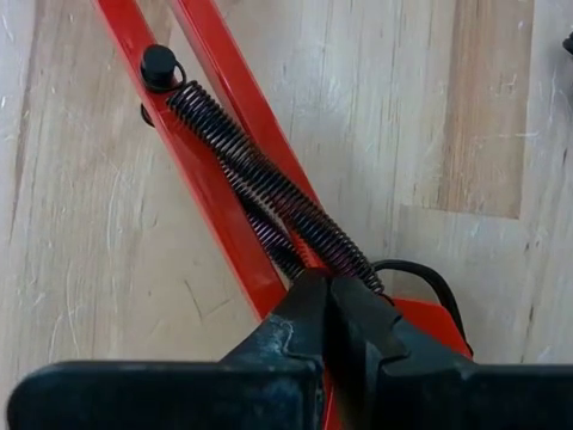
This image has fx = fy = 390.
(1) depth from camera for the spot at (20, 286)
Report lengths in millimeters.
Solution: 123 mm
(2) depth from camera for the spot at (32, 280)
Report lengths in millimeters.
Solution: 123 mm
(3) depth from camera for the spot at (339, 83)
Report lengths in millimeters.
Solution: 130 mm
